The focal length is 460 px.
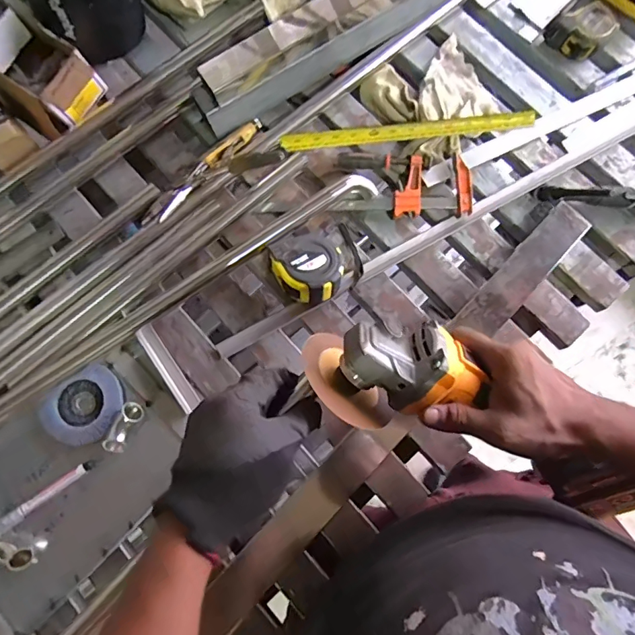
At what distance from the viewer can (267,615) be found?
52.0 cm

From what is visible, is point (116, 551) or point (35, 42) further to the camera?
point (35, 42)

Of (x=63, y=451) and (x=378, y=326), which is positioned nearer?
(x=378, y=326)

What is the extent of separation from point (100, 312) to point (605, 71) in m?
0.830

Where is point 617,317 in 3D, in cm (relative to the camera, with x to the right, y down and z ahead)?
(93.1, 0.1, 142.7)

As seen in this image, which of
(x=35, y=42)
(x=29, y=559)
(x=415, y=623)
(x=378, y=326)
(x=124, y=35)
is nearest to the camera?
(x=415, y=623)

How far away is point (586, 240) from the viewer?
636 millimetres

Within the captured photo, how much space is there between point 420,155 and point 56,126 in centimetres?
49.7

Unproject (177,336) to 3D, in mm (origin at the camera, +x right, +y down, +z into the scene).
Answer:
(-177, 24, 581)

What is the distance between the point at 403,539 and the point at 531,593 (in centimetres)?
13.8

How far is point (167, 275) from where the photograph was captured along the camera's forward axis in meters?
0.598

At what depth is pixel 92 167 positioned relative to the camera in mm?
631

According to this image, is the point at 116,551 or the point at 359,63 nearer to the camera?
the point at 116,551

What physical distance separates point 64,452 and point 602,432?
1.845 feet

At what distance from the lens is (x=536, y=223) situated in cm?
61.4

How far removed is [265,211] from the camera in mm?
632

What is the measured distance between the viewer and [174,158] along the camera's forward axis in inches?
25.26

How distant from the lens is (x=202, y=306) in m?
0.599

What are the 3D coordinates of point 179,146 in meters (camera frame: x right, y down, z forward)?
(-0.194, -0.240, 0.646)

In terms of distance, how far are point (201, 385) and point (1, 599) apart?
0.317 metres

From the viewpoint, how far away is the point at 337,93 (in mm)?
655

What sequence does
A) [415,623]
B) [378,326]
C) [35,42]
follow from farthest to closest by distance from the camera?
[35,42] → [378,326] → [415,623]

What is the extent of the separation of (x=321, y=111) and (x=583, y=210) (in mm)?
387
